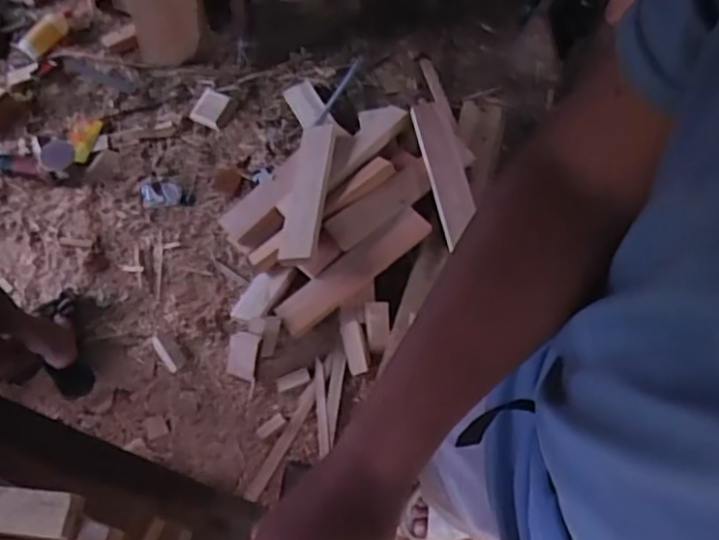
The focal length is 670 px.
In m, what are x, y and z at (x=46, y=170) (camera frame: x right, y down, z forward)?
(-0.818, -0.260, 1.740)

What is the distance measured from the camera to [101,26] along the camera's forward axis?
6.664 ft

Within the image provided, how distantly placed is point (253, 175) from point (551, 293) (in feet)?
4.580

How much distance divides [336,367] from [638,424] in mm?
1194

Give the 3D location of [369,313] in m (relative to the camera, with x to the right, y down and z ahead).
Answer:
(0.022, 0.095, 1.468)

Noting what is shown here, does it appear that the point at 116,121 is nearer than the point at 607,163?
No

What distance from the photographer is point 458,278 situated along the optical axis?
43.0 cm

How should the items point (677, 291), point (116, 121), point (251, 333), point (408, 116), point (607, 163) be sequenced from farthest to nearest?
point (116, 121) → point (408, 116) → point (251, 333) → point (607, 163) → point (677, 291)

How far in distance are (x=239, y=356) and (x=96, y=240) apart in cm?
51.8

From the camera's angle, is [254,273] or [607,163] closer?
[607,163]

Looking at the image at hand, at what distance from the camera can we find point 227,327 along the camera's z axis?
155.2 cm

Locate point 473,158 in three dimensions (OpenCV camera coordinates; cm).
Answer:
(27.2, -26.5, 158.0)

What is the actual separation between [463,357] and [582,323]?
0.251 ft

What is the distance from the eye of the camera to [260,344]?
1.478m

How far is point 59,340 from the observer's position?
1.380m

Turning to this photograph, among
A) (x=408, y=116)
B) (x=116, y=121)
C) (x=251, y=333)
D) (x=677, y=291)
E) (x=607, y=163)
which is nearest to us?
(x=677, y=291)

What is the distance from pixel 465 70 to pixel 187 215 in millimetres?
853

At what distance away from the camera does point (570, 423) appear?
1.237ft

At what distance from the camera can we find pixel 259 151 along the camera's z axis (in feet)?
5.776

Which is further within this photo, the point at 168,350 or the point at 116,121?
the point at 116,121

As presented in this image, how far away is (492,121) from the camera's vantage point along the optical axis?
1.682 m

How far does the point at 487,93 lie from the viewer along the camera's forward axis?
176.2cm

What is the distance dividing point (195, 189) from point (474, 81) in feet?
2.645
